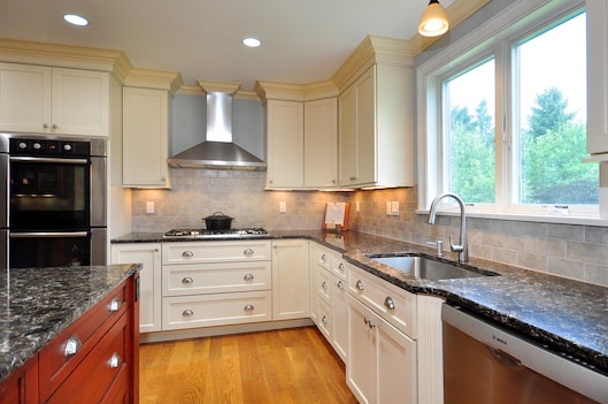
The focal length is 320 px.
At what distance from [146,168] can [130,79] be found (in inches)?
32.1

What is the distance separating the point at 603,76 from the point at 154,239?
2.92m

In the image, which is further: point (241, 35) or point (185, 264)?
point (185, 264)

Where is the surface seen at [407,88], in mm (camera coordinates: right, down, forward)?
(803, -884, 2452)

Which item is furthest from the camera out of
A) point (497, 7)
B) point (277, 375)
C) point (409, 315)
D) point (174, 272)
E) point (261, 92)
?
point (261, 92)

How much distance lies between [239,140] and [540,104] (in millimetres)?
2736

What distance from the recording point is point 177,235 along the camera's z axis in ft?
9.56

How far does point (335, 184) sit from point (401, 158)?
0.89 meters

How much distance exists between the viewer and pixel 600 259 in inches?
48.5

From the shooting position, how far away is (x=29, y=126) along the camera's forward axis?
8.23ft

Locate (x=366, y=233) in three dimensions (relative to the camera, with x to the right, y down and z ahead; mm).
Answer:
(612, 300, 3161)

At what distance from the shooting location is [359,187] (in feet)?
8.96

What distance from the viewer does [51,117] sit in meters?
2.55

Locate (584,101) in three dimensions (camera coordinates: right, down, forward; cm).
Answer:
(121, -43, 134)

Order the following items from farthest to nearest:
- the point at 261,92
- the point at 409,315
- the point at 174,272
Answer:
1. the point at 261,92
2. the point at 174,272
3. the point at 409,315

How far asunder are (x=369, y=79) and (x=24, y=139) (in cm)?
266

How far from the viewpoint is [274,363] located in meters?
2.47

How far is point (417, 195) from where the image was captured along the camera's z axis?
2.40 m

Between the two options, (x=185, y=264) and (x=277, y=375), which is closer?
(x=277, y=375)

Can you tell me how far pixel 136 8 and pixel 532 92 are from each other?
7.70 ft

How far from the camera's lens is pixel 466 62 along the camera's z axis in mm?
2047

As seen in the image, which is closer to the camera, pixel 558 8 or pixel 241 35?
pixel 558 8

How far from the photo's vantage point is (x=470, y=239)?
1.89m
